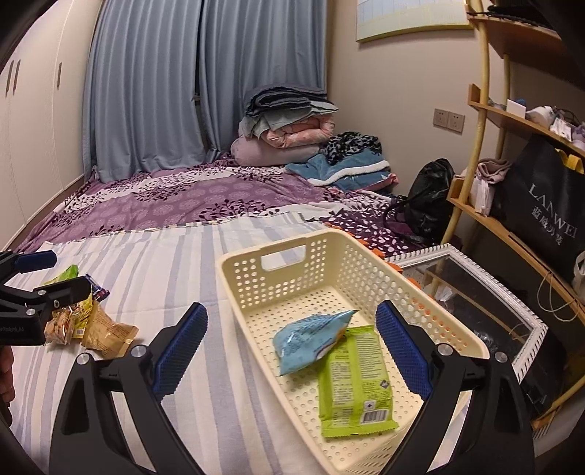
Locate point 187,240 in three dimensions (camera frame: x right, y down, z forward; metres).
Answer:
(-0.263, -0.003, 0.528)

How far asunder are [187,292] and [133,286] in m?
0.12

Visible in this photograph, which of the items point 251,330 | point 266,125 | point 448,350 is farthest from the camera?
point 266,125

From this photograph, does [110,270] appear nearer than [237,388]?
No

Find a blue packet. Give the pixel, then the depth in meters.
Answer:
(311, 340), 0.224 meters

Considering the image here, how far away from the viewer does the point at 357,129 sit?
4.344 feet

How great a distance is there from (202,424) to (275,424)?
3.14 inches

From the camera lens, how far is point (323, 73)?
1.37 m

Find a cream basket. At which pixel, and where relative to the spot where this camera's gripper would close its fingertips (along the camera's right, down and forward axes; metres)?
[329, 267], offset (0.060, 0.005, 0.230)

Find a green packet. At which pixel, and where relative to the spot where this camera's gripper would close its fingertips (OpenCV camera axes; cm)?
[351,380], offset (6.1, 10.7, 6.5)

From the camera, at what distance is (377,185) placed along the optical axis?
43.83 inches

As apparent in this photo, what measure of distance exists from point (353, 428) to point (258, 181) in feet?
3.64

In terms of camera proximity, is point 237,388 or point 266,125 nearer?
point 237,388

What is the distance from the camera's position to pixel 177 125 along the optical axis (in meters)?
1.23

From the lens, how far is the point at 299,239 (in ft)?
1.03

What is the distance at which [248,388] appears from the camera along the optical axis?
0.715ft

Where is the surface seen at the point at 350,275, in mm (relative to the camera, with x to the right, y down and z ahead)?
(88, 51, 326)

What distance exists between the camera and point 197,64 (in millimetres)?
1038

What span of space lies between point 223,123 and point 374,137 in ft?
3.33

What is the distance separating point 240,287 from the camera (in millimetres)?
297
